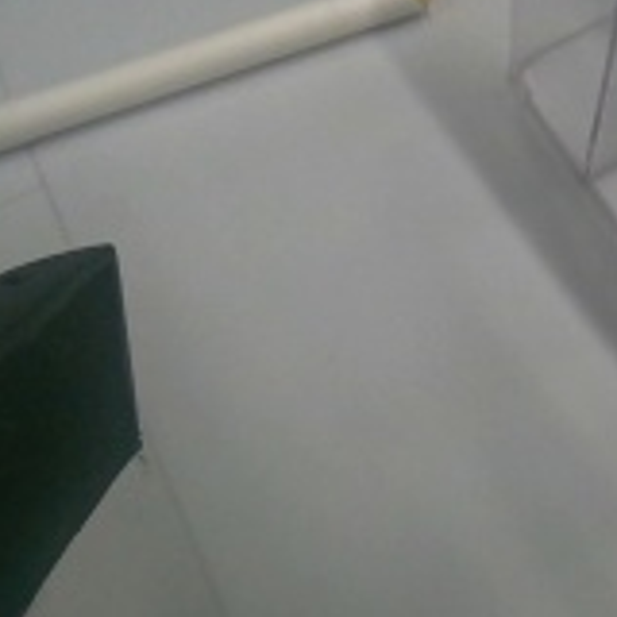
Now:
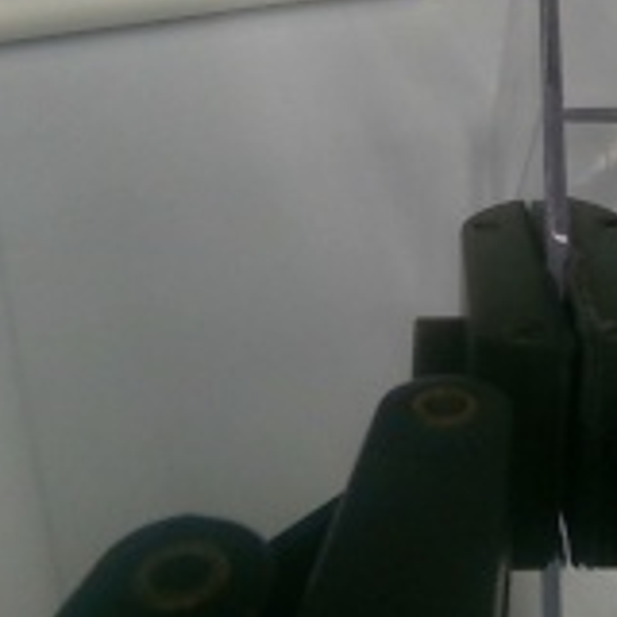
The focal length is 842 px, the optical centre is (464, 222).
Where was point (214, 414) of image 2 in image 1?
[317, 399]
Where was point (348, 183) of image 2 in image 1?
[392, 181]
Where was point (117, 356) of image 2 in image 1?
[218, 368]
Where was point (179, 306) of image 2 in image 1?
[265, 314]
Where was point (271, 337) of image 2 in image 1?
[354, 322]
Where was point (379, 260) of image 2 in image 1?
[434, 238]
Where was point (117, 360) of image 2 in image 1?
[219, 371]
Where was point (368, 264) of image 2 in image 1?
[425, 243]
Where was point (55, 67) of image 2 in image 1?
[115, 141]
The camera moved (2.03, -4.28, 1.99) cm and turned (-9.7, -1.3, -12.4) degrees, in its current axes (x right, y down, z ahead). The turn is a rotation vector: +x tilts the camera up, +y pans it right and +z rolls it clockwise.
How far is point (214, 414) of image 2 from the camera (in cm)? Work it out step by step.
Match in image 1: (317, 399)
Lens distortion: small
Corrected for the turn = (317, 399) rotated by (9.7, 1.3, 12.4) degrees = (320, 222)
Parallax in y = 222 - 414 = -192 px
Pixels from centre = 222 - 222 = 0 px
Depth = (focal length · move down - pixels from centre · move ahead) / parallax = (842 · (-4.28) - 0 · 1.99) / (-192) = (-3603.76 - 0) / (-192) = -3603.76 / (-192) = 18.8 cm
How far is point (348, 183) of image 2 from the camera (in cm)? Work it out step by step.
Match in image 1: (392, 181)
Lens distortion: small
Corrected for the turn = (392, 181) rotated by (9.7, 1.3, 12.4) degrees = (436, 24)
Parallax in y = 24 - 183 = -159 px
Pixels from centre = 24 - 222 = -198 px
Depth = (focal length · move down - pixels from centre · move ahead) / parallax = (842 · (-4.28) - (-198) · 1.99) / (-159) = (-3603.76 - (-394.02)) / (-159) = -3209.74 / (-159) = 20.2 cm
